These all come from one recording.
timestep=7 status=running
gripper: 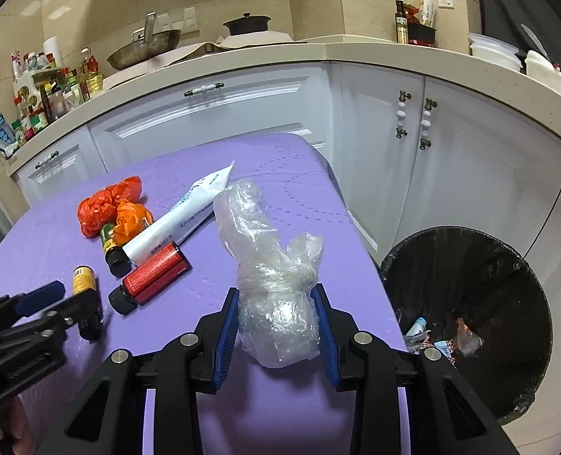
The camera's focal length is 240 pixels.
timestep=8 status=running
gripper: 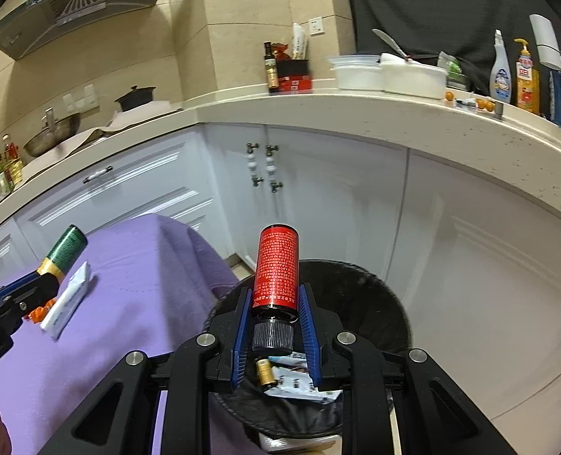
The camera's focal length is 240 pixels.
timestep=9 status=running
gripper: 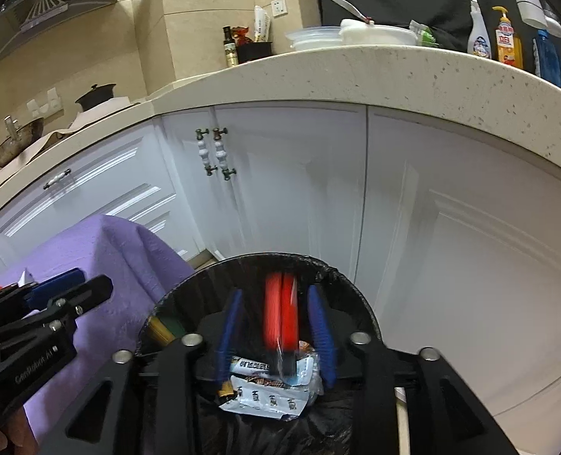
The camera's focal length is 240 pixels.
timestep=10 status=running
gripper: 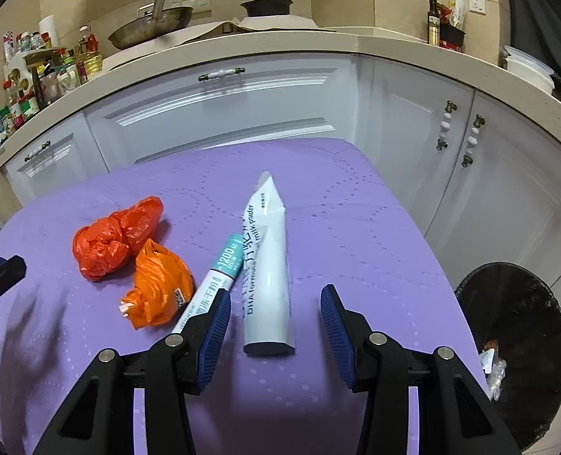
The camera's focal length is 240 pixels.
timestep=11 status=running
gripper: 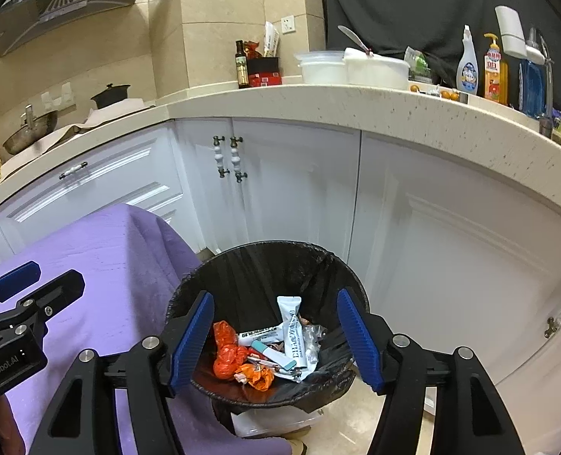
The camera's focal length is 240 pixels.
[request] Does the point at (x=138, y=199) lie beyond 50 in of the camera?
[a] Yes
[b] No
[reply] b
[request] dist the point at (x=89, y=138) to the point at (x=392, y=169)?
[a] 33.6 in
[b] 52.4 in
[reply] a
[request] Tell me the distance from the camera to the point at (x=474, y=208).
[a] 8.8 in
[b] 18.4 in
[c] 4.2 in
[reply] a
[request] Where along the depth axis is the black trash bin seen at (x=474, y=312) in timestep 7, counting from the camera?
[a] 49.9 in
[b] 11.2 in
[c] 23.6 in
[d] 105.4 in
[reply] b
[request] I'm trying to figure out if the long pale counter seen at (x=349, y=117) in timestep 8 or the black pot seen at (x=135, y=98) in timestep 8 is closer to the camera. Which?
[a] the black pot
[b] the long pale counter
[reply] b
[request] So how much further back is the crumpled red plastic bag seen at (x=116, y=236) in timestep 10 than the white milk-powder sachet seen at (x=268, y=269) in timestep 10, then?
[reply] 0.8 in
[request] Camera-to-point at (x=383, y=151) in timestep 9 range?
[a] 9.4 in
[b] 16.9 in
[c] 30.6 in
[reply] a
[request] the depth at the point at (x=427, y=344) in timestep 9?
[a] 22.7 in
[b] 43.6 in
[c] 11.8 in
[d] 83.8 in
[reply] c
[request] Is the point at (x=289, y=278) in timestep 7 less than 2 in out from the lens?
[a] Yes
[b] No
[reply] b
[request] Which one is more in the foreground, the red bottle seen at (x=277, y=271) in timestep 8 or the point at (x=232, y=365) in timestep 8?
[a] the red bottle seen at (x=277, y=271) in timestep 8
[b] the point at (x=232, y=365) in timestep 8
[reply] b
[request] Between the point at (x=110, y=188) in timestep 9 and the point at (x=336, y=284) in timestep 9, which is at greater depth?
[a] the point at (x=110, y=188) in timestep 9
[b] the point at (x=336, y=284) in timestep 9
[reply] a
